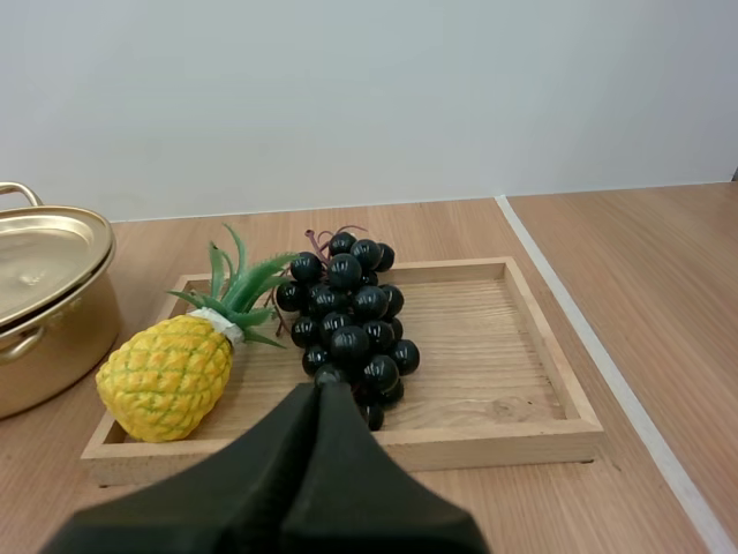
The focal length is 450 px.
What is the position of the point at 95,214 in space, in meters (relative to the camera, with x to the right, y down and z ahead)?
(-0.206, -0.050, 0.329)

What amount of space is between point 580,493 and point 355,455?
0.631ft

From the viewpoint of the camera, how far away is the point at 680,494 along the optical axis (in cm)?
21.5

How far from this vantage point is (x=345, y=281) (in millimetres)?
268

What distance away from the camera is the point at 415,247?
0.411 meters

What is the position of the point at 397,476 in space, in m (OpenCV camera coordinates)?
(0.004, 0.030, 0.069)

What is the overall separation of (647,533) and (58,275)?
35.0cm

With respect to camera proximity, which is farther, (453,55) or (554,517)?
(453,55)

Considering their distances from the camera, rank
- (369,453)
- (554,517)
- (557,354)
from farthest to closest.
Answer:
(557,354), (554,517), (369,453)

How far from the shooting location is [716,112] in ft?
1.439

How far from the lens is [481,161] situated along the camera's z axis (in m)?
0.459

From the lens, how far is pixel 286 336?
30.9 cm

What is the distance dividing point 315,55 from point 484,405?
1.068ft

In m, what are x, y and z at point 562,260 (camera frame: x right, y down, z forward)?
(0.162, -0.018, 0.380)

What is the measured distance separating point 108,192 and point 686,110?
59.1 centimetres

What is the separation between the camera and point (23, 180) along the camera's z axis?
452 mm

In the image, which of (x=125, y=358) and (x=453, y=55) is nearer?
(x=125, y=358)

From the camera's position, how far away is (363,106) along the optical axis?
1.388ft

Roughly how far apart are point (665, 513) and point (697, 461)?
39 millimetres

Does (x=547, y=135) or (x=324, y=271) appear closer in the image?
(x=324, y=271)

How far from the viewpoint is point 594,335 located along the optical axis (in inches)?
12.05

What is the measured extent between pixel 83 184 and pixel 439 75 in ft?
1.228

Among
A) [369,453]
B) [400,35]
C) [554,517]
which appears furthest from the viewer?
[400,35]
